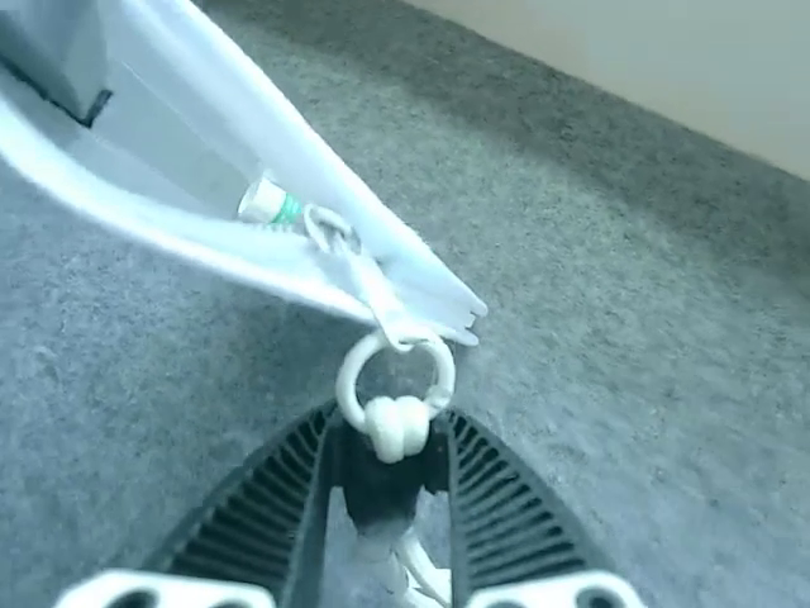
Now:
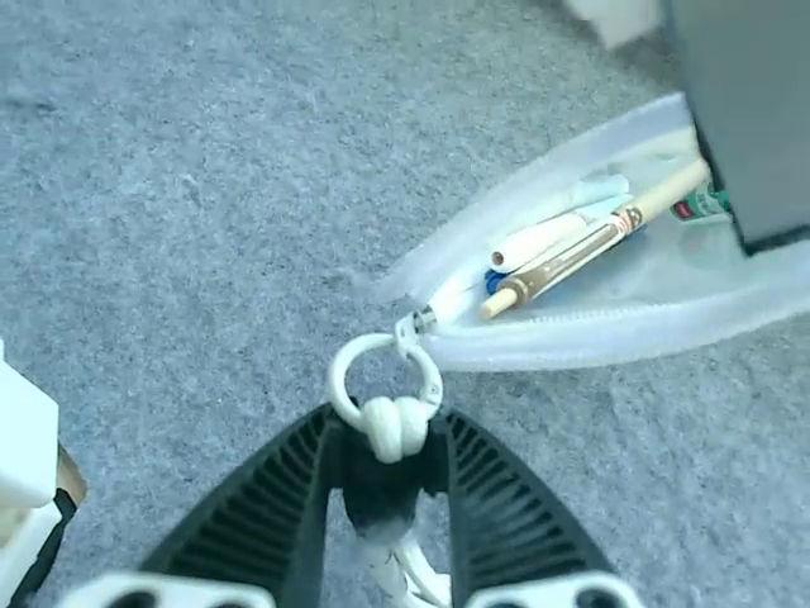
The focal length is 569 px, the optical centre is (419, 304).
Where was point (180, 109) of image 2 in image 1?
[35, 268]
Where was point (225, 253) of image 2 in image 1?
[89, 439]
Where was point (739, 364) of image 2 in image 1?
[689, 470]
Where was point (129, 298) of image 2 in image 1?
out of view
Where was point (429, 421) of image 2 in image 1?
on the gripper
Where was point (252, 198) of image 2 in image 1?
[120, 362]
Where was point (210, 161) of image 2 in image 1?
[70, 325]
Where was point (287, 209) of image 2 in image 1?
[163, 369]
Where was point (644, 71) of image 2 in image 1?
[541, 151]
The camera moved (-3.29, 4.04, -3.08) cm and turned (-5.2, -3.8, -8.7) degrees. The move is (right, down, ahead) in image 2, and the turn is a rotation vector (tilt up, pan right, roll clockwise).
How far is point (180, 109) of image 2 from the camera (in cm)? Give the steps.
Same point in image 1: (35, 268)
Lens distortion: small
Corrected for the turn = (35, 268) rotated by (5.2, 3.8, 8.7) degrees = (96, 165)
Shift in x = 96 − 180 = -84 px
Pixels from centre = 96 − 419 = -323 px
Depth = (focal length × move right − pixels from centre × move ahead) / shift = (569 × (-3.29) − (-323) × (-3.08)) / (-84) = (-1872.01 − 994.84) / (-84) = -2866.85 / (-84) = 34.1 cm
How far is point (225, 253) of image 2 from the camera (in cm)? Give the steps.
Same point in image 1: (89, 439)
Lens distortion: small
Corrected for the turn = (89, 439) rotated by (5.2, 3.8, 8.7) degrees = (130, 336)
Shift in x = 130 − 225 = -95 px
Pixels from centre = 130 − 419 = -289 px
Depth = (focal length × move right − pixels from centre × move ahead) / shift = (569 × (-3.29) − (-289) × (-3.08)) / (-95) = (-1872.01 − 890.12) / (-95) = -2762.13 / (-95) = 29.1 cm
